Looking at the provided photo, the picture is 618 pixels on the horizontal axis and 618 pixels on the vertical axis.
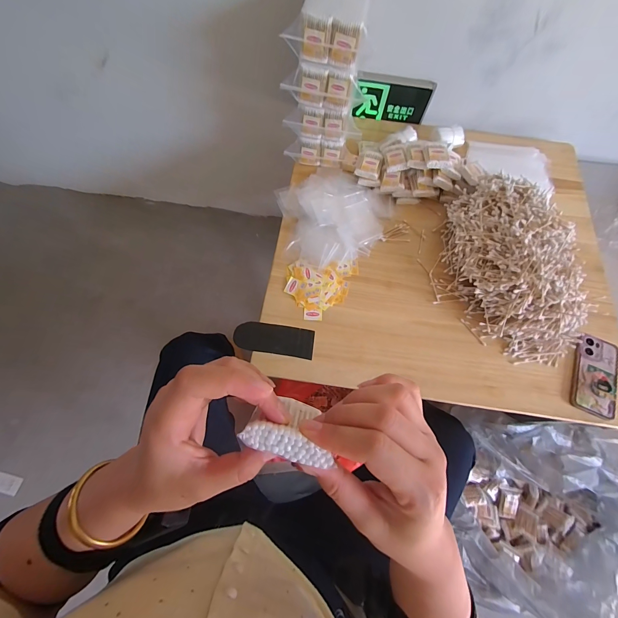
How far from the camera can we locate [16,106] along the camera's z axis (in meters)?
1.094

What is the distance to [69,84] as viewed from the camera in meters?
1.091

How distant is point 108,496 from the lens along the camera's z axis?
0.709ft

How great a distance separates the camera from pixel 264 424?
18.6 cm

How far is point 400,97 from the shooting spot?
81.6 cm

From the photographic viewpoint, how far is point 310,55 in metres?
0.584

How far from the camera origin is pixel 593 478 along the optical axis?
821mm

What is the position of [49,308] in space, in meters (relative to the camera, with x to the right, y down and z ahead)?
(-0.981, -0.002, 1.126)

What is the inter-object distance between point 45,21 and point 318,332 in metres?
1.362

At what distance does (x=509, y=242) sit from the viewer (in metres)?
0.586

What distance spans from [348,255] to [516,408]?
462 millimetres

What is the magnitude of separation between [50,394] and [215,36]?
1472mm

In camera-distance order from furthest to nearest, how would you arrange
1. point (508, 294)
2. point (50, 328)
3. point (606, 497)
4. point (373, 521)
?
point (50, 328) > point (606, 497) > point (508, 294) > point (373, 521)

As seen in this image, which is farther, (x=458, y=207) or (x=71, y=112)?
(x=71, y=112)

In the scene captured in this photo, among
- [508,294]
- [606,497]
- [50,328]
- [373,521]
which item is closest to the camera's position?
[373,521]

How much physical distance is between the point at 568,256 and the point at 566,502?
2.664 feet

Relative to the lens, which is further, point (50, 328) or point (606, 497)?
point (50, 328)

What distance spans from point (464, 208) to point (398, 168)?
18.1 cm

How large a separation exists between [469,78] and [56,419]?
171.3 centimetres

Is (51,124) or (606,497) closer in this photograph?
(606,497)

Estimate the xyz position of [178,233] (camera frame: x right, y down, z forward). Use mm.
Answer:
(-580, -335, 1321)

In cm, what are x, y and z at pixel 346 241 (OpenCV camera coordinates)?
(8.6, -15.6, 68.8)

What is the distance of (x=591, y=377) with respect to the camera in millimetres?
598
